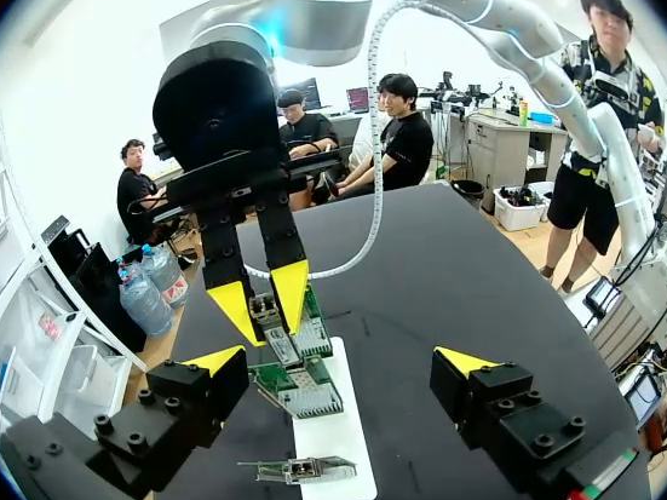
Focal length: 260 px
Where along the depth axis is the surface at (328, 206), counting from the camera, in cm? 67.3 centimeters
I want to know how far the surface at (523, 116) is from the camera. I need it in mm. 1319 millimeters
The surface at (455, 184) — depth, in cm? 173.4 centimeters
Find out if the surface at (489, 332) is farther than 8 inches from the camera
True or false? true
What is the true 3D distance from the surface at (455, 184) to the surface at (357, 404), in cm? 185.2 centimeters
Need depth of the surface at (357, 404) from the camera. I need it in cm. 26.6 centimeters
